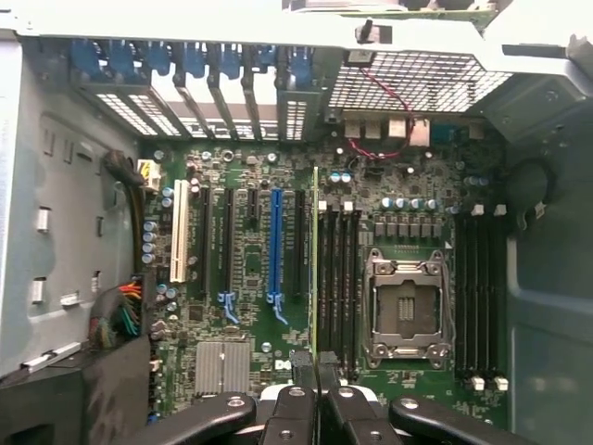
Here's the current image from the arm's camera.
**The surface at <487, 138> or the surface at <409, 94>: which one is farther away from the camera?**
The surface at <487, 138>

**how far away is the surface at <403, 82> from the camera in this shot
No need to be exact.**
Approx. 25 cm

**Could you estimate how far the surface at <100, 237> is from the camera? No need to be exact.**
Approx. 26 cm

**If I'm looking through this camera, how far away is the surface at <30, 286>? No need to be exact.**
Approx. 19 cm

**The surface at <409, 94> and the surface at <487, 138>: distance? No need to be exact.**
Approx. 12 cm

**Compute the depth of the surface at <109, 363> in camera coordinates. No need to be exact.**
Approx. 22 cm

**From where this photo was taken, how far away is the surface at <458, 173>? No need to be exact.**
Approx. 33 cm

